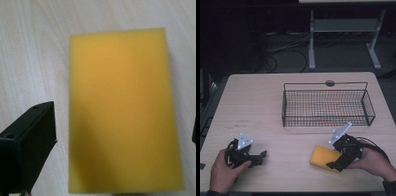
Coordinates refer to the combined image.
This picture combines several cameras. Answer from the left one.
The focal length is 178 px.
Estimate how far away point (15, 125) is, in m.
0.07
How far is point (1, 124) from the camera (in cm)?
15.3
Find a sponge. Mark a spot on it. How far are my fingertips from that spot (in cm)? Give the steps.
Where the fingertips would meet: at (120, 108), depth ≈ 11.2 cm
Sponge: at (123, 110), depth ≈ 11.7 cm
Forward = object depth - fingertip depth = 11.7 - 11.2 = 0.5 cm
Right of the fingertips ≈ 0.2 cm
Down from the fingertips ≈ 0.2 cm
Straight-line distance = √(forward² + right² + down²) = √(0.5² + 0.2² + 0.2²) = 0.6 cm
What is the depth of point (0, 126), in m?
0.15
